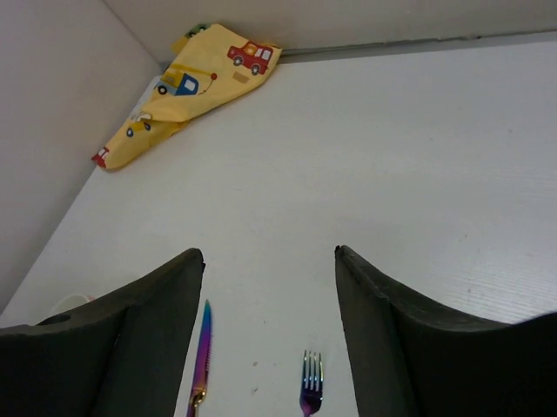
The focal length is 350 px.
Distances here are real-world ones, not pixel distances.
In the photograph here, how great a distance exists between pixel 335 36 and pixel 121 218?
0.491 meters

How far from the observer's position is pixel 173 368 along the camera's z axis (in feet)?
0.363

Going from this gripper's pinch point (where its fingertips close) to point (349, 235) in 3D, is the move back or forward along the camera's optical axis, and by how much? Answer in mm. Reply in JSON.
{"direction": "forward", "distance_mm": 263}

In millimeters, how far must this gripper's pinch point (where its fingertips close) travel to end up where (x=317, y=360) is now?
253

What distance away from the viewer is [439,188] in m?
0.394

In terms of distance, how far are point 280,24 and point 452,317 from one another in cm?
64.8

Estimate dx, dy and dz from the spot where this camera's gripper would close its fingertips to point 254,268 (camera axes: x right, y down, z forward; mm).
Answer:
(-28, 54, 295)

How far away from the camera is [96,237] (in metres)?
0.608

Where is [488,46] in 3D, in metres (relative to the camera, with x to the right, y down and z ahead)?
(0.288, -0.228, 0.470)

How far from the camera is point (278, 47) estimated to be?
2.155 feet

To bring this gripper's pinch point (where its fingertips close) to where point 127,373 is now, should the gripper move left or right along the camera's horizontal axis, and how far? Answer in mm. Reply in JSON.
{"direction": "left", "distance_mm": 30}

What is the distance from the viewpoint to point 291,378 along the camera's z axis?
360 millimetres

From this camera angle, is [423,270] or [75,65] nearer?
[423,270]

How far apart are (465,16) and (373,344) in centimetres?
55.5

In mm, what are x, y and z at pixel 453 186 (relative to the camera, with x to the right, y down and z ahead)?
(197, -28, 389)

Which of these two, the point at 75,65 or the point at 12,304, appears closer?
the point at 12,304

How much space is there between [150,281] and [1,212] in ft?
2.306

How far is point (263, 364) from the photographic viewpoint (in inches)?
14.92

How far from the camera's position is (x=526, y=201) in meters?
0.350

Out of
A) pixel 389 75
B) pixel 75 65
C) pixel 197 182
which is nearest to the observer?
pixel 389 75

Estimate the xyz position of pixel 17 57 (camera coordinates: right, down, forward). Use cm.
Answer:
(-47.2, -27.6, 61.2)

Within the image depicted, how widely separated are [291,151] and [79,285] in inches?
16.24

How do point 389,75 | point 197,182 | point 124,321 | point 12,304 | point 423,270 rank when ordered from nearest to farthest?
point 124,321 → point 423,270 → point 389,75 → point 197,182 → point 12,304

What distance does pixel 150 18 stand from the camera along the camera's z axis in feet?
2.354

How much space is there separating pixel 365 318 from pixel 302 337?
29.6cm

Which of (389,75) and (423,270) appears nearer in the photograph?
(423,270)

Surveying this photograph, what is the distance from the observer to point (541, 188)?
350 millimetres
